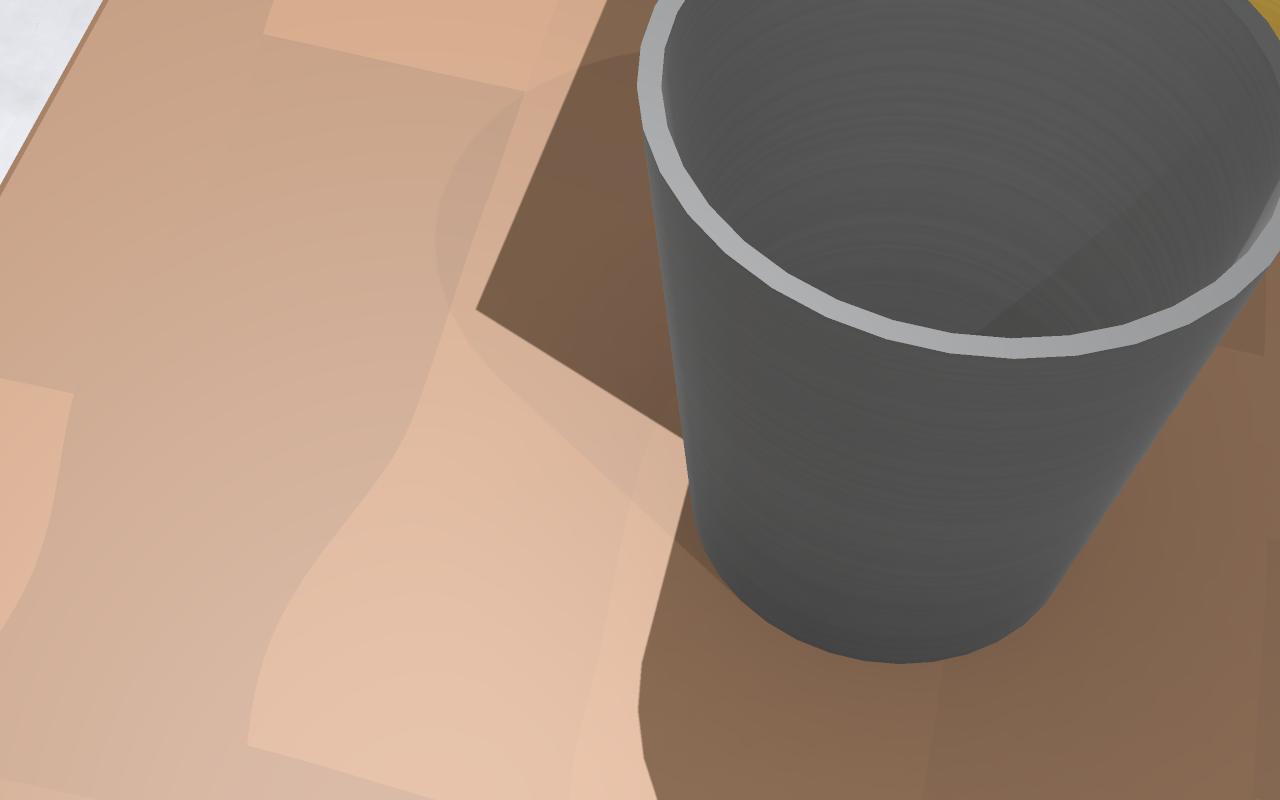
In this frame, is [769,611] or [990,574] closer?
[990,574]

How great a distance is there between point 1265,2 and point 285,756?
209 mm

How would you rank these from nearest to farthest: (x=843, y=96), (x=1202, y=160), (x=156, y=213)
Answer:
(x=1202, y=160), (x=843, y=96), (x=156, y=213)

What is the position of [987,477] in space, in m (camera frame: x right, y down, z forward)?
(0.043, 0.010, 0.296)

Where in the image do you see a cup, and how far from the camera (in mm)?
(950, 227), 359 mm

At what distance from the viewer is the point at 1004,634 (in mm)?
348

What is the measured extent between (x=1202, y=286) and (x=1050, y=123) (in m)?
0.038

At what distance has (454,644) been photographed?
344 millimetres

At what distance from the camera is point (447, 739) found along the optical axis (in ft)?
1.097

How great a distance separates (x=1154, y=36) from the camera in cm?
32.1

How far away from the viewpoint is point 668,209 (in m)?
0.289

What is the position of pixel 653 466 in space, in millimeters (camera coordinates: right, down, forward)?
(2, 10, 365)

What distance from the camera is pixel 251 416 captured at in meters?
0.367

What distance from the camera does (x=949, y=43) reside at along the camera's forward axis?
337mm

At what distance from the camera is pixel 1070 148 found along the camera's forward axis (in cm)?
34.0

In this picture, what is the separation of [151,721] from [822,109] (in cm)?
12.8
